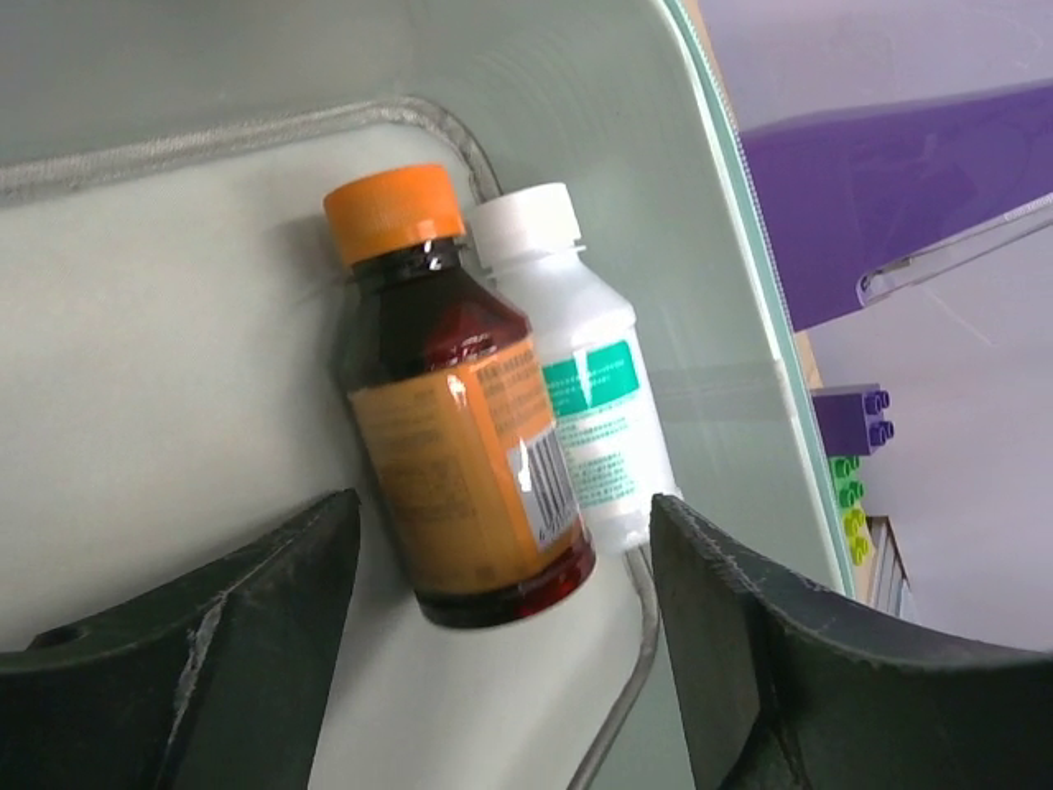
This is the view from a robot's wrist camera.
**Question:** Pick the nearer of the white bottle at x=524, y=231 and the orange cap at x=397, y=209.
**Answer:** Looking at the white bottle at x=524, y=231 and the orange cap at x=397, y=209, what sits nearer the lens is the orange cap.

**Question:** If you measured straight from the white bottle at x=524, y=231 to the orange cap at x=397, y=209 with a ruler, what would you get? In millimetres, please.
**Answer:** The straight-line distance between the white bottle at x=524, y=231 and the orange cap at x=397, y=209 is 44 millimetres.

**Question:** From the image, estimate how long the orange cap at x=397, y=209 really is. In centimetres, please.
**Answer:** Measured along its longest side, the orange cap at x=397, y=209 is about 3 centimetres.

